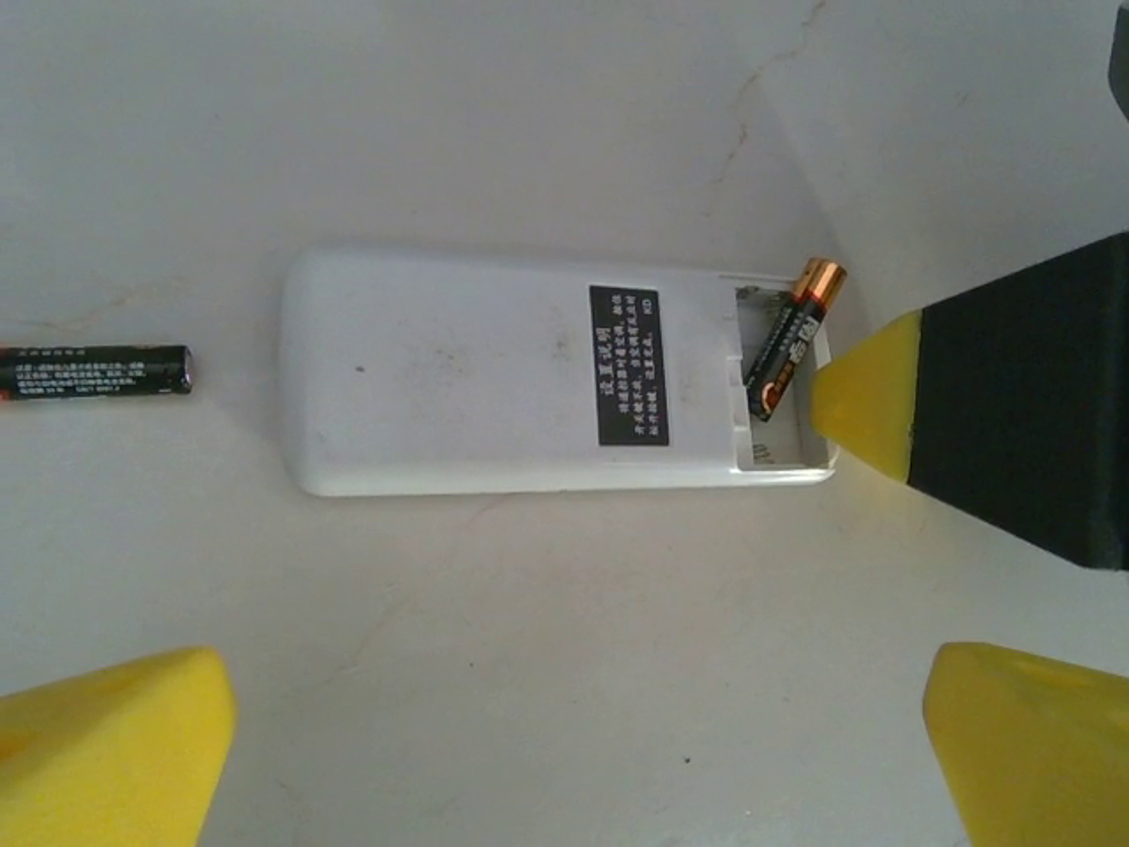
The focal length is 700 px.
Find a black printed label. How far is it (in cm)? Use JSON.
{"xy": [625, 313], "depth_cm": 16.0}
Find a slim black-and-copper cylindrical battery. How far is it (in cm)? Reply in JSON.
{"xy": [32, 371], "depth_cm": 12.8}
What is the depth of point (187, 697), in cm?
8.5
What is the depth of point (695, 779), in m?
0.162
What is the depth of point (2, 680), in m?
0.125
